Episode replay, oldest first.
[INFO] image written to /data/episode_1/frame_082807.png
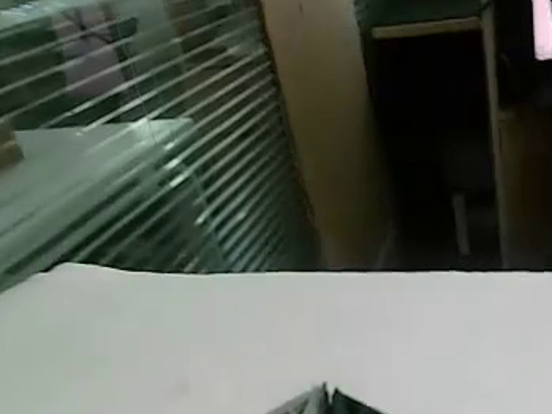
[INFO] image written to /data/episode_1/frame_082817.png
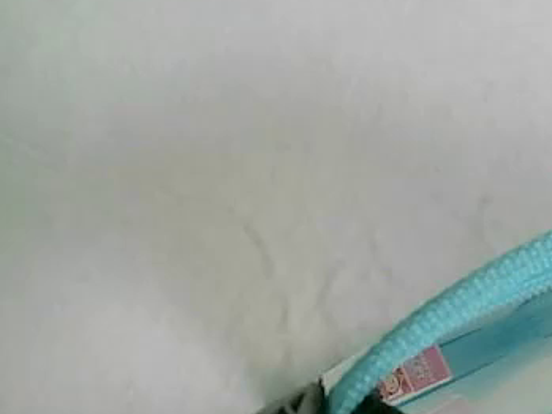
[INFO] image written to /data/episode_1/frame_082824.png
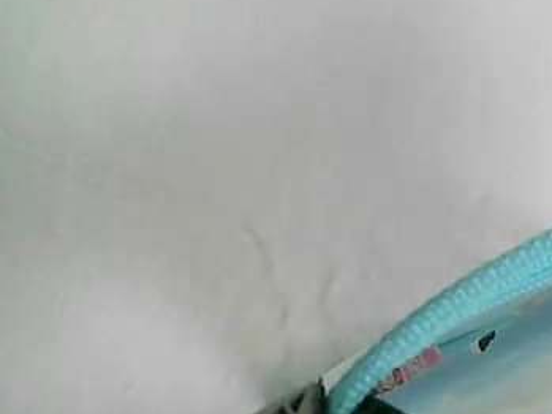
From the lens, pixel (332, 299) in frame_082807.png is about 0.496 m away.
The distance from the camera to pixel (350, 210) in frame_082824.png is 0.331 m.
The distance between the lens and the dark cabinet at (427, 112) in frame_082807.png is 1.598 m.
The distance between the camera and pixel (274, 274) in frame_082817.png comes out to 0.323 m.
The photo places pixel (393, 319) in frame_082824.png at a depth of 0.313 m.
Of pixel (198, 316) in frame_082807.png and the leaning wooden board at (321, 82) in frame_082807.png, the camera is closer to pixel (198, 316) in frame_082807.png.
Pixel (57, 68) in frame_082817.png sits 0.361 m from the camera.
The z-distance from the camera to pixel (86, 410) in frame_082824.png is 0.308 m.
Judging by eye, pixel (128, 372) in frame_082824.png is 0.312 m from the camera.
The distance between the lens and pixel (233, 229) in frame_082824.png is 0.331 m.
